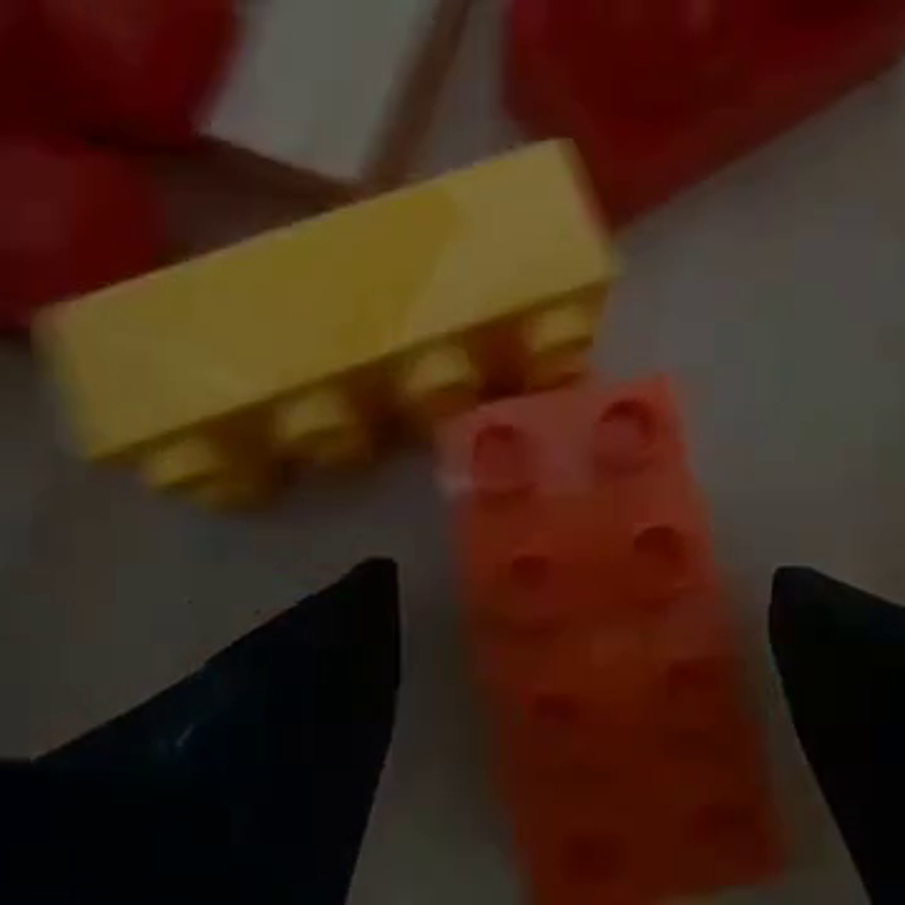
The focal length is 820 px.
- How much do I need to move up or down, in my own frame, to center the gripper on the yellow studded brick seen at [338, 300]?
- up 4.0 cm
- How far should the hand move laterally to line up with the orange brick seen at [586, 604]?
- left 0.3 cm
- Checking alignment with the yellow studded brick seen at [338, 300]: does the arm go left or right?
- left
